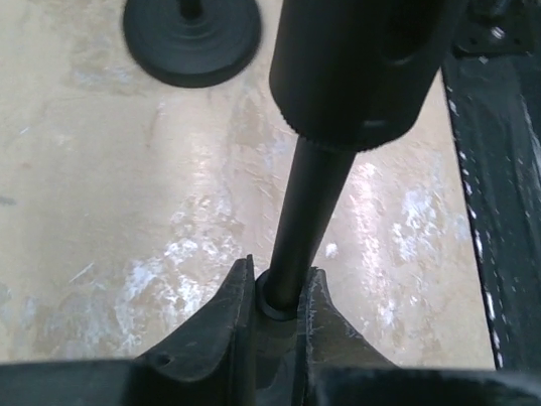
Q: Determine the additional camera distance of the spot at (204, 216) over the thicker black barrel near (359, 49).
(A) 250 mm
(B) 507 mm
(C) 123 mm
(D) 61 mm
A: A
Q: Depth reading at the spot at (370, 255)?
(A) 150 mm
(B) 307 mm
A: B
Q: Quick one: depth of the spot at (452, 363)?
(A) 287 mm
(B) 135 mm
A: A
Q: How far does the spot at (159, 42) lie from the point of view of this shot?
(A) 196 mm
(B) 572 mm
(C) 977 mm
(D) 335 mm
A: D
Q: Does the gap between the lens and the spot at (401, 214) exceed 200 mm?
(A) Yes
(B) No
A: A
